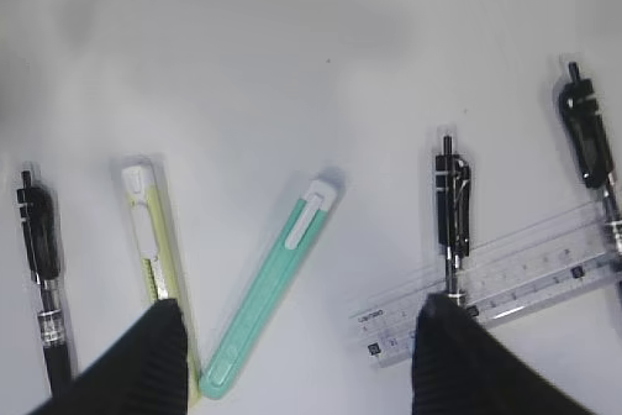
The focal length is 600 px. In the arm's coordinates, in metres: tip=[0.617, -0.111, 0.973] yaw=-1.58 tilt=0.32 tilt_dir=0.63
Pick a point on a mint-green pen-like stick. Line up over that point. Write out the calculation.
Mint-green pen-like stick: pixel (302, 227)
Where the gripper would land: (360, 175)
Gap right in the image ≈ -0.027 m
Gap up in the image ≈ -0.024 m
Image right, in the arm's axes = (cos(yaw), sin(yaw)) = (cos(-1.58), sin(-1.58)) = (-0.009, -1.000)
Image up, in the arm's axes = (-sin(yaw), cos(yaw)) = (1.000, -0.009)
Move = gap right · image right + gap up · image up = -0.027 · (-0.009, -1.000) + (-0.024) · (1.000, -0.009) = (-0.024, 0.027) m
New position = tip + move = (0.617, -0.111) + (-0.024, 0.027) = (0.593, -0.084) m
Length of the move = √((-0.024)² + 0.027²) = 0.036 m
Lined up before the move (within 0.02 m)? 0.036 ≥ 0.02, so no
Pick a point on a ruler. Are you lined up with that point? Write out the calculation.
Ruler: pixel (554, 259)
Where the gripper would land: (360, 175)
Gap right in the image ≈ 0.089 m
Gap up in the image ≈ -0.035 m
Image right, in the arm's axes = (cos(yaw), sin(yaw)) = (cos(-1.58), sin(-1.58)) = (-0.009, -1.000)
Image up, in the arm's axes = (-sin(yaw), cos(yaw)) = (1.000, -0.009)
Move = gap right · image right + gap up · image up = 0.089 · (-0.009, -1.000) + (-0.035) · (1.000, -0.009) = (-0.036, -0.089) m
New position = tip + move = (0.617, -0.111) + (-0.036, -0.089) = (0.581, -0.200) m
Length of the move = √((-0.036)² + (-0.089)²) = 0.096 m
Lined up (within 0.02 m)? 0.096 ≥ 0.02, so no
